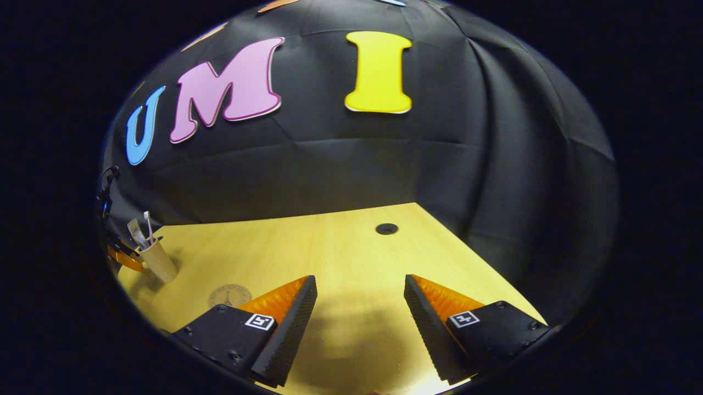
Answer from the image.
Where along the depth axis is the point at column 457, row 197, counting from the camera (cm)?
I'd estimate 47.7cm.

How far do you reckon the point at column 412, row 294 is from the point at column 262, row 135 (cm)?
About 44.8cm.

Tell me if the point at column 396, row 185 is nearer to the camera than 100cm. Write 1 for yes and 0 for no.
1

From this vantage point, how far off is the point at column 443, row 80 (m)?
0.331m from the camera.

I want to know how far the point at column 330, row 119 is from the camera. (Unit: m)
I'd say 0.373m.

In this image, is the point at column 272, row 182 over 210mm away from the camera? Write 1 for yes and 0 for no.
1

